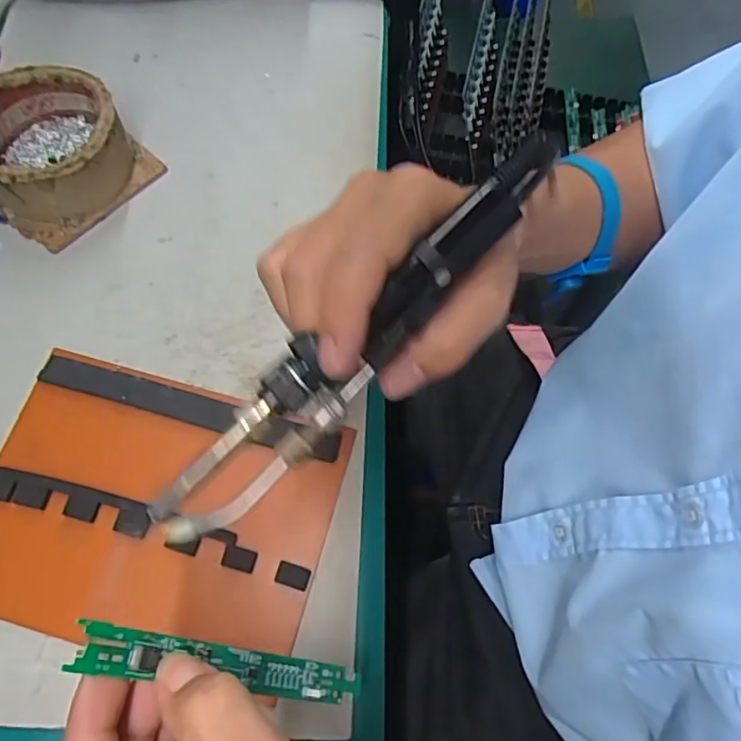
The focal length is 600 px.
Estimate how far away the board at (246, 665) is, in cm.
21.2
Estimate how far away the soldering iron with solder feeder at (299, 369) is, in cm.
22.6
